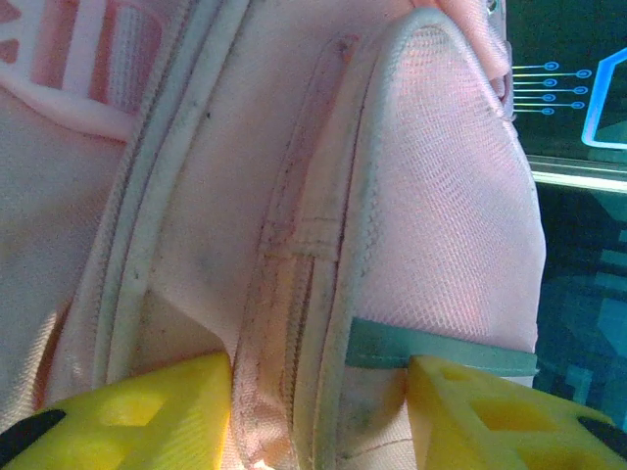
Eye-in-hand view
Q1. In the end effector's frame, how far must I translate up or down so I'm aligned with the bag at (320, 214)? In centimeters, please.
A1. It's 3.7 cm up.

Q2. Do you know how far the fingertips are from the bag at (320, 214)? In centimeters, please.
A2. It measures 3.9 cm.

